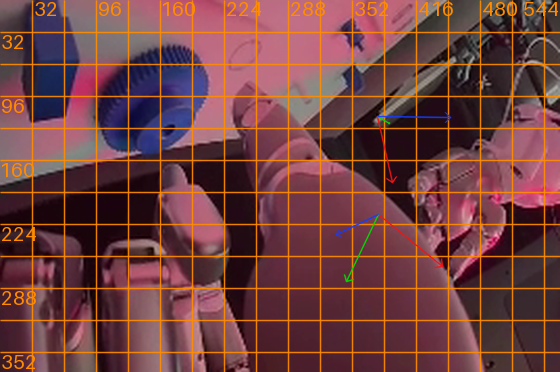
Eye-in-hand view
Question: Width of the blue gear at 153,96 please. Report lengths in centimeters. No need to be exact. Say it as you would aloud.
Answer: Six centimetres.

